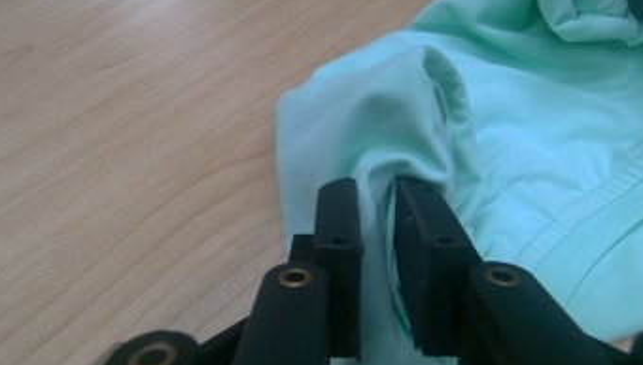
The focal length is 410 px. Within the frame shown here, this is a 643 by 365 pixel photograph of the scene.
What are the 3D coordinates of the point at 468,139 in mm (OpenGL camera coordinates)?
(52, 15, -144)

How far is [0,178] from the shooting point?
0.581ft

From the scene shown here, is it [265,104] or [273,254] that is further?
[265,104]

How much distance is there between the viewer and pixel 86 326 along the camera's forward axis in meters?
0.137

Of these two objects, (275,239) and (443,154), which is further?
(275,239)

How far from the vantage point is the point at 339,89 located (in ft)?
0.472

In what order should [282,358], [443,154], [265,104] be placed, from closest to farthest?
[282,358]
[443,154]
[265,104]

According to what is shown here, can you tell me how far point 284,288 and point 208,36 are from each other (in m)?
0.189

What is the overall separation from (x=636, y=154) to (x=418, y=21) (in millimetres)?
110

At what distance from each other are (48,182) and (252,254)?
0.321 feet

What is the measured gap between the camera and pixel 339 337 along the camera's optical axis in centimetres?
7.8

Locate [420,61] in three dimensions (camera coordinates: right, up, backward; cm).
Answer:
(3.2, 4.0, -13.3)

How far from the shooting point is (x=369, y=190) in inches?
4.44

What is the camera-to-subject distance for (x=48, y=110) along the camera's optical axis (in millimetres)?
199

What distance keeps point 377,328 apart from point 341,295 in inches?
0.89

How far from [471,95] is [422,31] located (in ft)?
0.157

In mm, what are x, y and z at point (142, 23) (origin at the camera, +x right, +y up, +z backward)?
(-101, 90, -234)

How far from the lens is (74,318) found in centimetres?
13.9

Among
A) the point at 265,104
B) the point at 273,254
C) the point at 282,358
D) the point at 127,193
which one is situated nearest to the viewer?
the point at 282,358

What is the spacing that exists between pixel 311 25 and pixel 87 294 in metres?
0.165

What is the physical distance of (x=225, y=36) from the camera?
221 mm

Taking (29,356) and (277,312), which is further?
(29,356)

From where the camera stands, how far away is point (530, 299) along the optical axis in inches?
2.50
